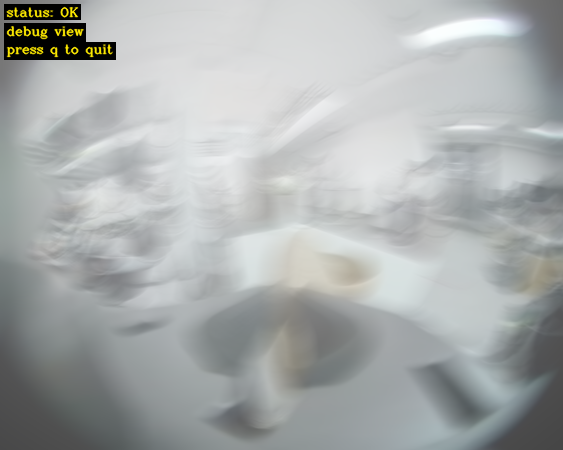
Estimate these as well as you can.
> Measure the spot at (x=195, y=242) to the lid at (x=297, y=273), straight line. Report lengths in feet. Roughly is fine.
Close to 4 ft.
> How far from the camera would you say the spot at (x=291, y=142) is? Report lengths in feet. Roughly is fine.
About 14 ft from the camera.
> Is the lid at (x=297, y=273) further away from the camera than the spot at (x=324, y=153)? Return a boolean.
false
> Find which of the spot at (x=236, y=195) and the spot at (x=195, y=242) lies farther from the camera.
That's the spot at (x=236, y=195).
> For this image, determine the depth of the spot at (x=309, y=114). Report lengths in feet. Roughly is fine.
It's roughly 9 ft from the lens.
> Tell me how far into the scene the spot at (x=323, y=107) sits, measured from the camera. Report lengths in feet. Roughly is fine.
Looks like 7 ft.
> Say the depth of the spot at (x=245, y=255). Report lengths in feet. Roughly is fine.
Around 2 ft.
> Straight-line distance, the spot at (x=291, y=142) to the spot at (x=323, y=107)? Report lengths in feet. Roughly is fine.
7 ft or so.
